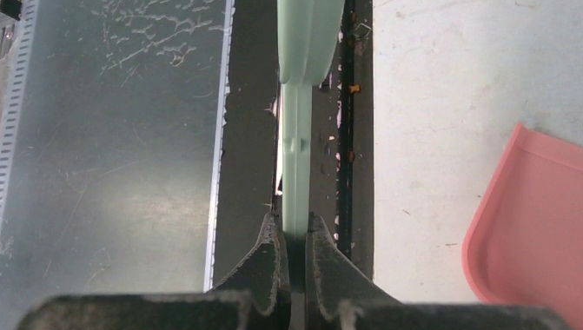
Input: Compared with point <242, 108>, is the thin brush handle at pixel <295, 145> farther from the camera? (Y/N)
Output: N
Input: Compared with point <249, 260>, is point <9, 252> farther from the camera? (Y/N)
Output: Y
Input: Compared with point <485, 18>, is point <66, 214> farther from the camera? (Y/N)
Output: Y
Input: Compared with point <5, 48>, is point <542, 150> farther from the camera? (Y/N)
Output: N
